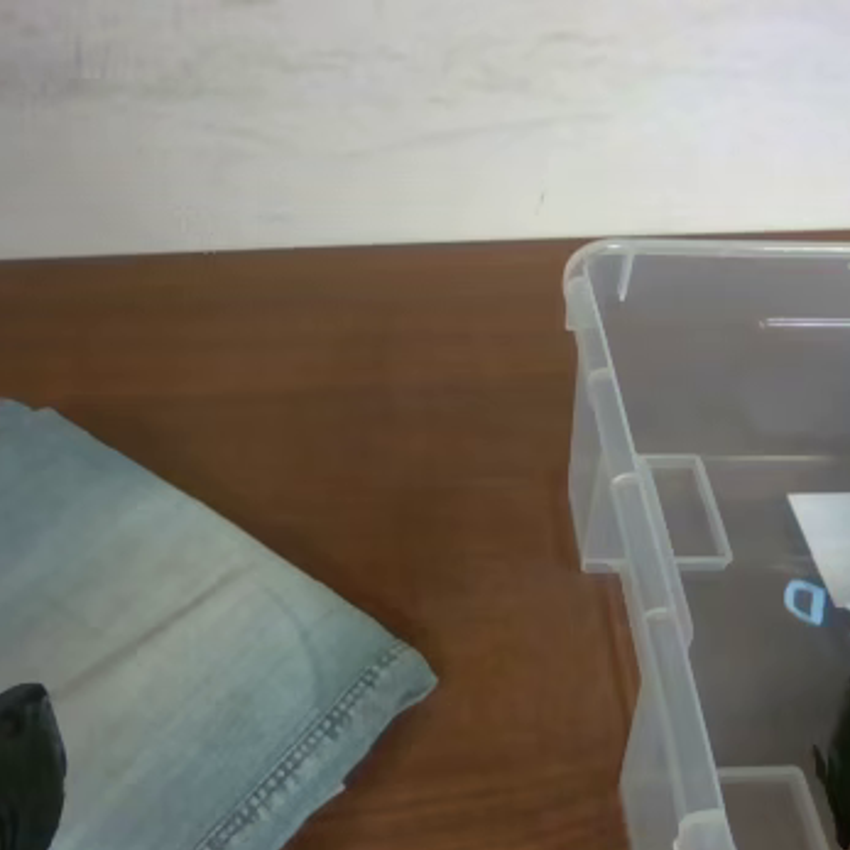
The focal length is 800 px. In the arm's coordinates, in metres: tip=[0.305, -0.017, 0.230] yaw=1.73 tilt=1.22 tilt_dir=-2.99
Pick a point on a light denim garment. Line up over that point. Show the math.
Light denim garment: pixel (18, 564)
Going straight down, the gripper lands: below the picture
Offset right in the picture ≈ -0.184 m
Offset up in the picture ≈ 0.157 m
Picture right, in the arm's axes = (cos(yaw), sin(yaw)) = (cos(1.73), sin(1.73)) = (-0.159, 0.987)
Picture up, in the arm's axes = (-sin(yaw), cos(yaw)) = (-0.987, -0.159)
Move = offset right · picture right + offset up · picture up = -0.184 · (-0.159, 0.987) + 0.157 · (-0.987, -0.159) = (-0.126, -0.207) m
Goal = tip + move = (0.305, -0.017) + (-0.126, -0.207) = (0.179, -0.224) m
Length of the move = √((-0.126)² + (-0.207)²) = 0.242 m
Lined up already (within 0.02 m)? 0.242 ≥ 0.02, so no
